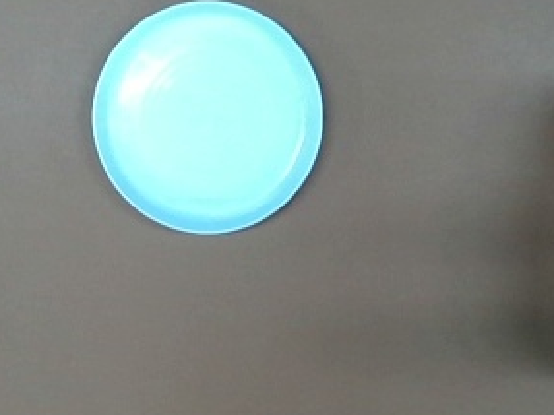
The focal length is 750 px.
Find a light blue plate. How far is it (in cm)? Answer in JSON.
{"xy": [208, 99], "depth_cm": 61.4}
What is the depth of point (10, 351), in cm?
65.5
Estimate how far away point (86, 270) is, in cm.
64.4
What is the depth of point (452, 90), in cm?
61.6
